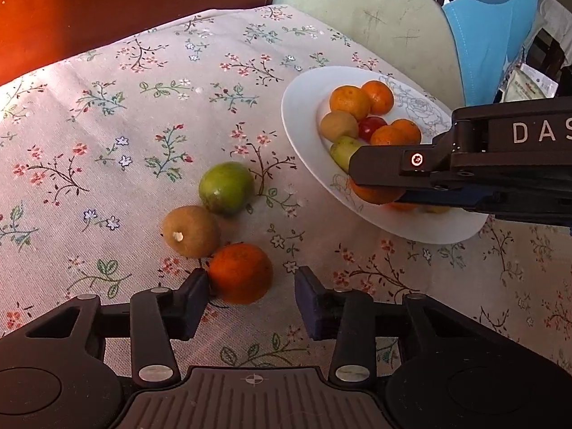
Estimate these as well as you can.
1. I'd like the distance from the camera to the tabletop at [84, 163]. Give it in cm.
19.5 centimeters.
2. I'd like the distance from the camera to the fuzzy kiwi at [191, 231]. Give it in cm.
16.1 centimeters.
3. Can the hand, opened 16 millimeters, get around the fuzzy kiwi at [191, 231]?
No.
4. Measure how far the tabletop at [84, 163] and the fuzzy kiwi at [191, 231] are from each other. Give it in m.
0.093 meters.
